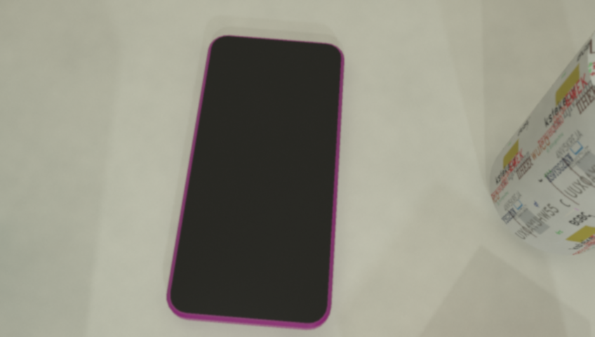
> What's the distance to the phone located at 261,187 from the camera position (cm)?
29.6
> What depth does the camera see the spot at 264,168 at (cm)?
30.1
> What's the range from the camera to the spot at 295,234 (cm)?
28.6
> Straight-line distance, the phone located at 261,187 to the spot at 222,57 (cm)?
8.2
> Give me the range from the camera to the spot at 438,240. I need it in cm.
29.6
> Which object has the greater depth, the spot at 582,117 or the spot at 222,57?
spot at 222,57
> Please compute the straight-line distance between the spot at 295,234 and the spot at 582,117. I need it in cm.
13.7
